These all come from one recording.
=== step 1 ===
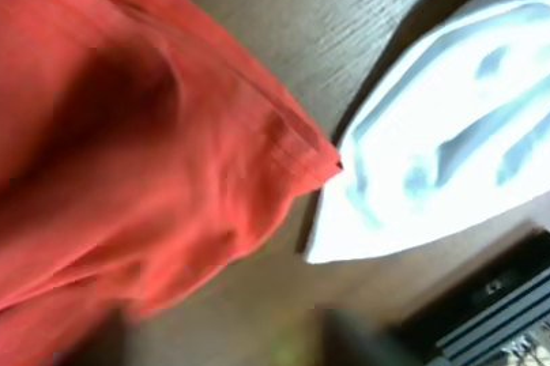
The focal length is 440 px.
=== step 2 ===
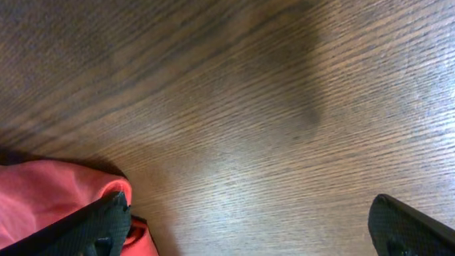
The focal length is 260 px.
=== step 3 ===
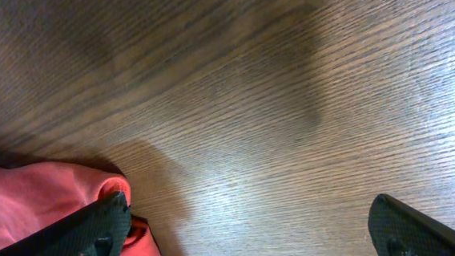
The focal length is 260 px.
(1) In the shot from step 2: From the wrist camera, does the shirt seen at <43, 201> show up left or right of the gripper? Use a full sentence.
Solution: To center on the shirt seen at <43, 201>, the arm must translate left.
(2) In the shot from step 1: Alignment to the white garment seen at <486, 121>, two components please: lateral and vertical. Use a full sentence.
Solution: The sideways and vertical offset from the gripper's axis to the white garment seen at <486, 121> is 4.9 in right and 0.1 in up.
